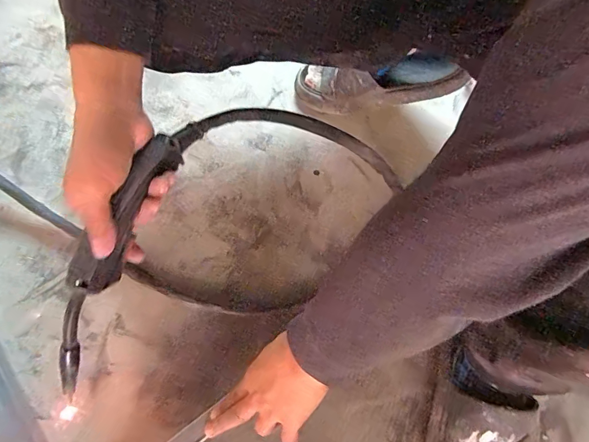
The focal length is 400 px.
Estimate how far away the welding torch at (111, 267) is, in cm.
37.4
